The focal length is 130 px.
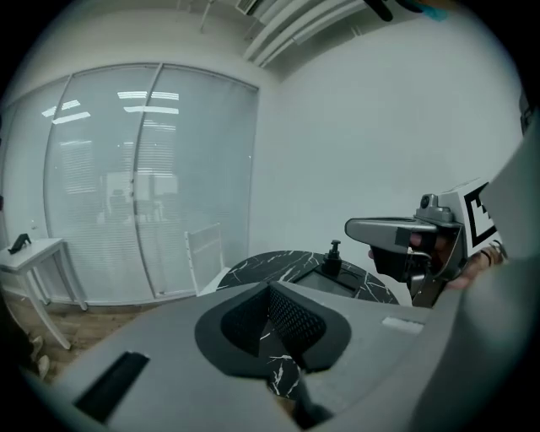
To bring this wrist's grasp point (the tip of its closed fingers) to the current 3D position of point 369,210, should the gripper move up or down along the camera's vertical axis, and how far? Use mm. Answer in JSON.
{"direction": "up", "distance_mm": 90}

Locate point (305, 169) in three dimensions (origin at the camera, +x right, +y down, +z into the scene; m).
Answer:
(0.294, -0.395, 1.004)

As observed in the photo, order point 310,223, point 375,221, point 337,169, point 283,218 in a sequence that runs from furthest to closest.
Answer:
point 283,218, point 310,223, point 337,169, point 375,221

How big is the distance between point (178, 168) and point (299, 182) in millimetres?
1053

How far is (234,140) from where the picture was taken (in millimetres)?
1161

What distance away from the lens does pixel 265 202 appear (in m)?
1.297

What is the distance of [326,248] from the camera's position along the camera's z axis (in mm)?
884

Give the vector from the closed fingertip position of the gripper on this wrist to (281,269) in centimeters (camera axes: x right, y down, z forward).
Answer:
(5.3, 22.5, 52.4)

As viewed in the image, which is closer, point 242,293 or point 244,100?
point 242,293

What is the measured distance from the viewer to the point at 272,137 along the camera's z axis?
1.205 m

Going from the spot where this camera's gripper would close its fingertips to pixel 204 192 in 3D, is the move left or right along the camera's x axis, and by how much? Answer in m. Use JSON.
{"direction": "left", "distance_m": 0.612}

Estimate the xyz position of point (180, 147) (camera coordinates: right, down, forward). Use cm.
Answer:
(-78.1, -60.5, 89.6)

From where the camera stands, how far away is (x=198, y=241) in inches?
29.16

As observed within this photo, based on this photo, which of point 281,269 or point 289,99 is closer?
point 281,269

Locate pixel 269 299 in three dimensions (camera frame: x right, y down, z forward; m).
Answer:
(0.000, 0.071, 0.097)

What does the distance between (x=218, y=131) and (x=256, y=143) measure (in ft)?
1.392

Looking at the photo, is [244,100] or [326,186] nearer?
[326,186]

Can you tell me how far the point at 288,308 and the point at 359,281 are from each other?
527mm

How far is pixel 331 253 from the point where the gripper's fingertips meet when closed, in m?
0.469

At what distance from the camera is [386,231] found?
104 mm

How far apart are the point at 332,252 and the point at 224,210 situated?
3.471 ft

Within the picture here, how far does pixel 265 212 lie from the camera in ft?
4.268

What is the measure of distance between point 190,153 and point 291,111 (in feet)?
3.432

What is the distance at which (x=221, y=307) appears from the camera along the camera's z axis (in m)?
0.060

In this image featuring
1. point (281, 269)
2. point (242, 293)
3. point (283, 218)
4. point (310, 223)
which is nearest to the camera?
point (242, 293)

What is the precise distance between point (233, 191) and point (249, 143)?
1.817 feet

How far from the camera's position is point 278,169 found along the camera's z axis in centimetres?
118.2
